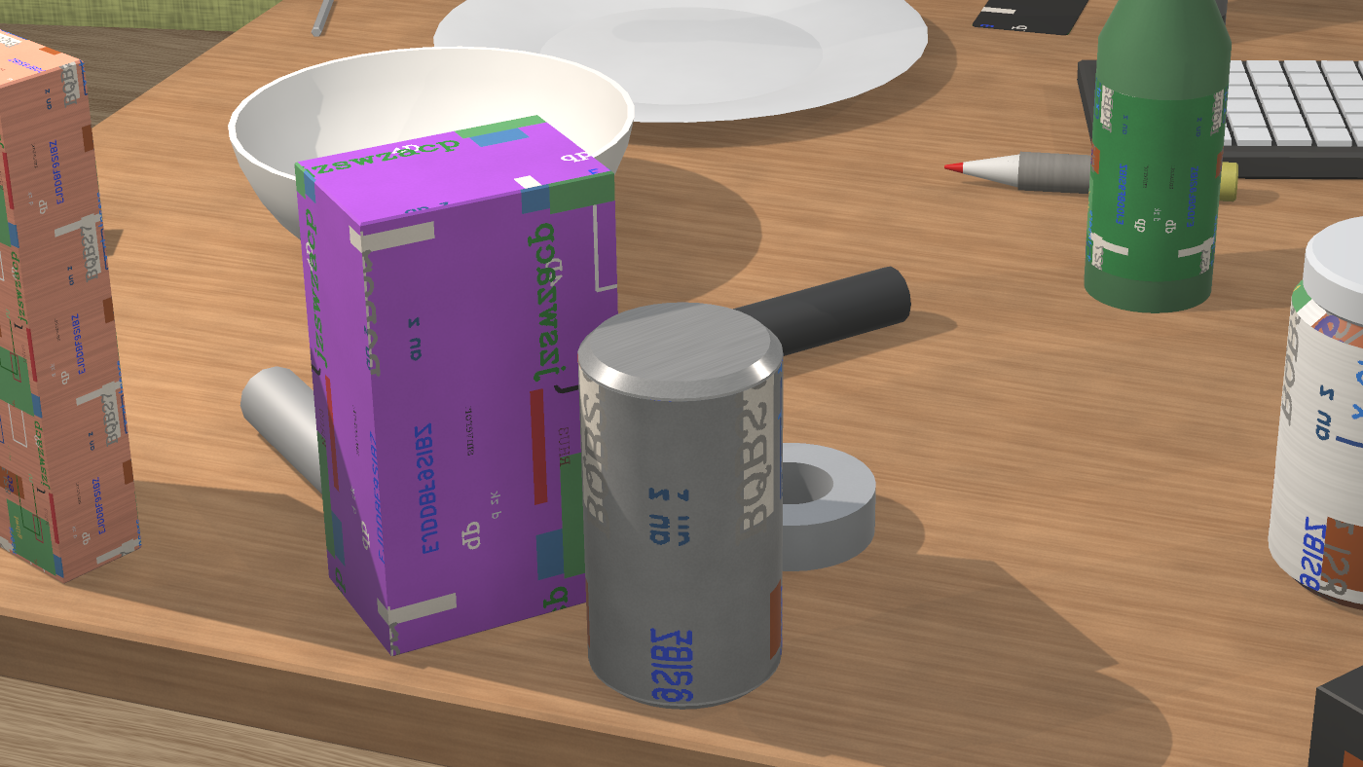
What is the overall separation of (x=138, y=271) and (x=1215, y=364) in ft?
1.567

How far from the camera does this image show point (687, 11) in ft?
4.971

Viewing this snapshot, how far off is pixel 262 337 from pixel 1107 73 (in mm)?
375

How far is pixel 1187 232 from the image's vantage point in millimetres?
1151

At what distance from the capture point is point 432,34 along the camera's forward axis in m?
1.498

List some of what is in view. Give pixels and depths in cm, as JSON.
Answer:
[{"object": "box", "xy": [455, 371], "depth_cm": 89.5}, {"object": "plate", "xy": [708, 49], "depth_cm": 145.9}]

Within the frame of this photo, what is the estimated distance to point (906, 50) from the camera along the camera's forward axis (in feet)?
4.665

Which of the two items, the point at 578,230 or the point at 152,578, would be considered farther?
the point at 152,578

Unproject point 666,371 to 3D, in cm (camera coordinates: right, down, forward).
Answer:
(-0.5, -0.4, 85.0)

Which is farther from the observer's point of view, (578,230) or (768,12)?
(768,12)

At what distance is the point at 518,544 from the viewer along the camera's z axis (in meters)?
0.935

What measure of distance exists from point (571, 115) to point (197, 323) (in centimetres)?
21.0

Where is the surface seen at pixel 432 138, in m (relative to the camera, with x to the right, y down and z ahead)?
(-0.085, -0.083, 0.920)

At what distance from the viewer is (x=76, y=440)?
959 mm

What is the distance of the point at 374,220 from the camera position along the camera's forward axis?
33.80 inches

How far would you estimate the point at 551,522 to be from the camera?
0.938 metres

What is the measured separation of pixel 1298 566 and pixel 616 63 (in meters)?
0.597

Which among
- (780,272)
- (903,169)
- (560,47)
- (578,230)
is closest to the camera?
(578,230)
